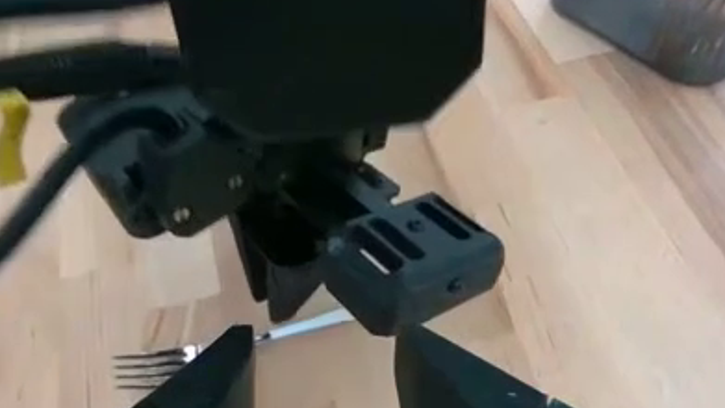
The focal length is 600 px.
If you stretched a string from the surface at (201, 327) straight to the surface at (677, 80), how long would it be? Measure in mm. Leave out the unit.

312

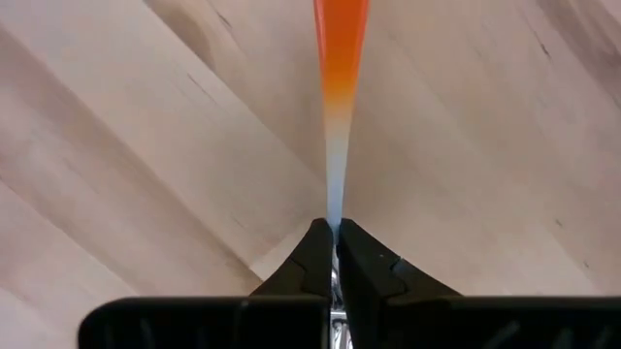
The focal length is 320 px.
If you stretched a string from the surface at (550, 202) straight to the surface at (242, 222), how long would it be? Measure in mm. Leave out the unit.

108

